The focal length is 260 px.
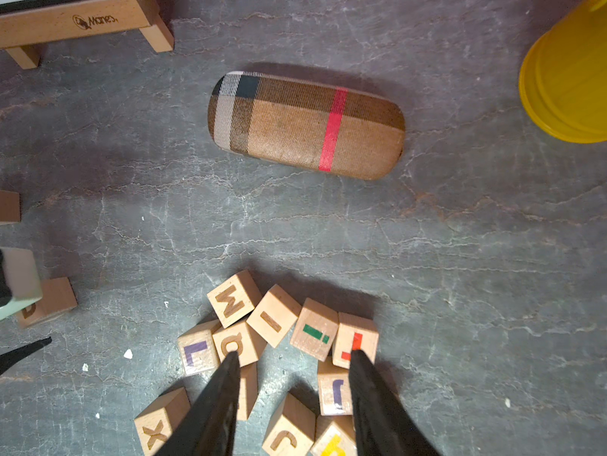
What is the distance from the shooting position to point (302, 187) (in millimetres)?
231

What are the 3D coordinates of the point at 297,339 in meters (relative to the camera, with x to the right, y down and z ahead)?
(-0.005, 0.079, 0.197)

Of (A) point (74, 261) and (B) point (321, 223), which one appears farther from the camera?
(A) point (74, 261)

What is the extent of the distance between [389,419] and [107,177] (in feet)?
0.994

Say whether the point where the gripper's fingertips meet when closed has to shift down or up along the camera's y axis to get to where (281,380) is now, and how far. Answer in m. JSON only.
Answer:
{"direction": "down", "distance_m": 0.077}

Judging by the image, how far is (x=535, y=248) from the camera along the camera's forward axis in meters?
0.210

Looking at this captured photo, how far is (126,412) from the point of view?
0.240 m

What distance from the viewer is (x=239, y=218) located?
0.773ft

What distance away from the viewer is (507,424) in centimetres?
20.8

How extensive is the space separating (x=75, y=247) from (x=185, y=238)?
122mm

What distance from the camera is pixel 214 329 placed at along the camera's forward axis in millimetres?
211

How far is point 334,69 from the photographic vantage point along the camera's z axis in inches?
9.10

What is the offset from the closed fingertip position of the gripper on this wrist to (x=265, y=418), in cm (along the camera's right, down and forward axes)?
(-3.0, 10.8, 13.2)

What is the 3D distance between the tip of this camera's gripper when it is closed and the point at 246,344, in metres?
0.118

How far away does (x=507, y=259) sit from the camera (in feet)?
0.696

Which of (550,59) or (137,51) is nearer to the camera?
(550,59)

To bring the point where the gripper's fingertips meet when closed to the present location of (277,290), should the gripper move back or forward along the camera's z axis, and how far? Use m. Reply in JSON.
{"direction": "forward", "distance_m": 0.120}

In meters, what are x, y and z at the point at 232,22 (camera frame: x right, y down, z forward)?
(-0.069, -0.186, 0.242)

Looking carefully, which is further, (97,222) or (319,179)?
(97,222)

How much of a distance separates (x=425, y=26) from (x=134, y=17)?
0.797ft

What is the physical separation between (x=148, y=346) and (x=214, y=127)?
0.202 m

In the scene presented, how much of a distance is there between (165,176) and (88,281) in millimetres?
127

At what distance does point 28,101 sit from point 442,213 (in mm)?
435

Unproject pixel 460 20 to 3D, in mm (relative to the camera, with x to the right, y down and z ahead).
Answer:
(134, -165, 221)

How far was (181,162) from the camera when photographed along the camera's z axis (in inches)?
9.57
